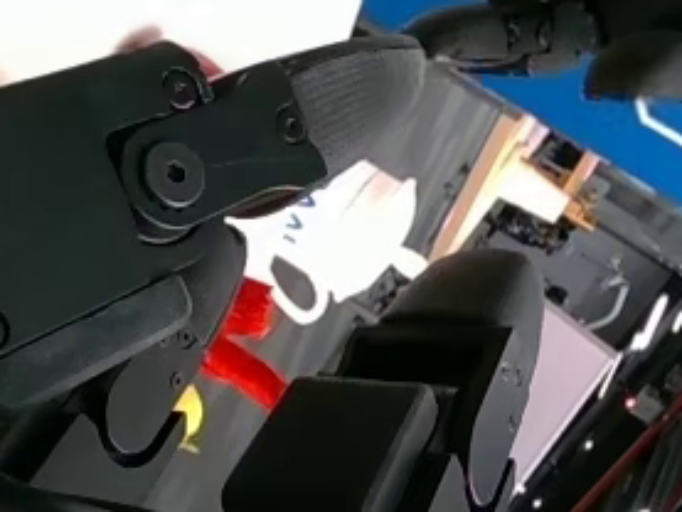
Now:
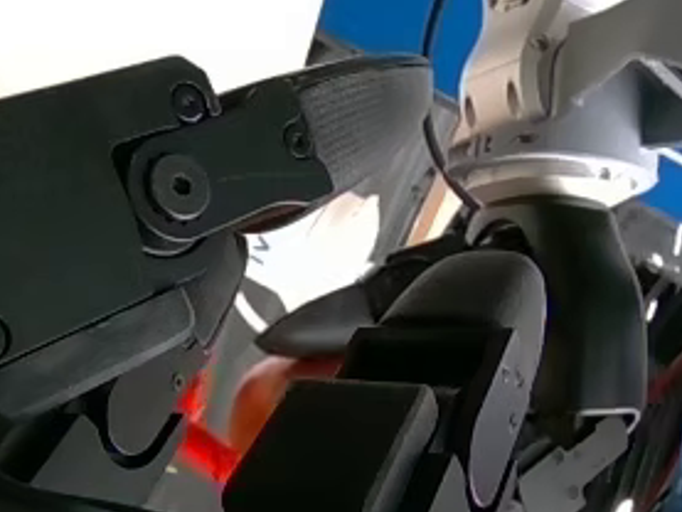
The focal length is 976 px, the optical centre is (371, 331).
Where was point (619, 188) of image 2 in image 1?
moved
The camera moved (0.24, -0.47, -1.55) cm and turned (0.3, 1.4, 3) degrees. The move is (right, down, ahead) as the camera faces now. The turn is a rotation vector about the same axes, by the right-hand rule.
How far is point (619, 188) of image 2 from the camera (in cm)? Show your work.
In image 1: it moved, so can't triangulate
Estimated depth ≈ 34.9 cm
